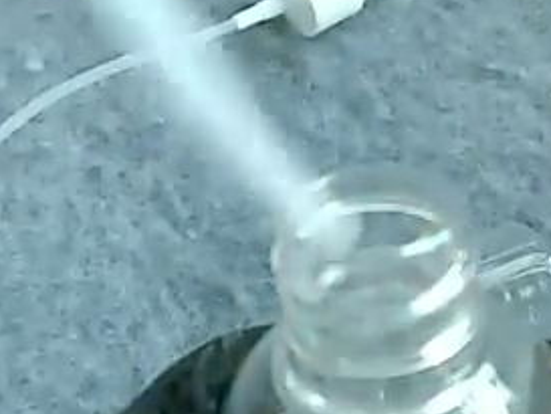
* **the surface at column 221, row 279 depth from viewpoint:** 22.8 centimeters.
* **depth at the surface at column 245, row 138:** 24.3 centimeters.
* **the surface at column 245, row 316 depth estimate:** 22.4 centimeters.
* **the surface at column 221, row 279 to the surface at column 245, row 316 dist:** 1.1 centimeters.
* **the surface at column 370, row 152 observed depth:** 24.0 centimeters.
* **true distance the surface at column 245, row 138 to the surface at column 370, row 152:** 3.3 centimeters.
